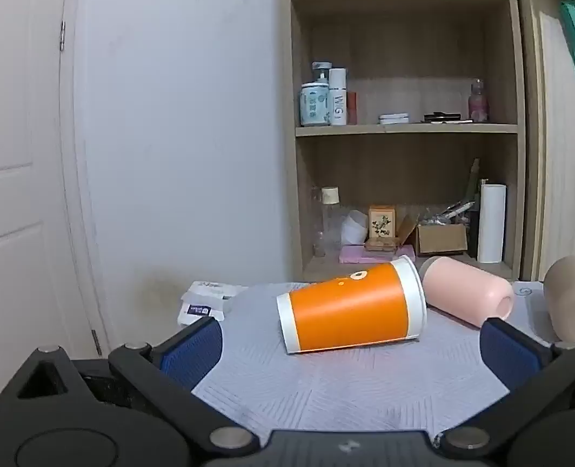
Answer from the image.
In this photo, of point column 246, row 394 and point column 84, row 239, the one closer to the camera is point column 246, row 394.
Seen from the camera, point column 537, row 361 lies at a depth of 8.7 centimetres.
The distance of point column 246, row 394 from point column 84, row 239 is about 123.5 centimetres.
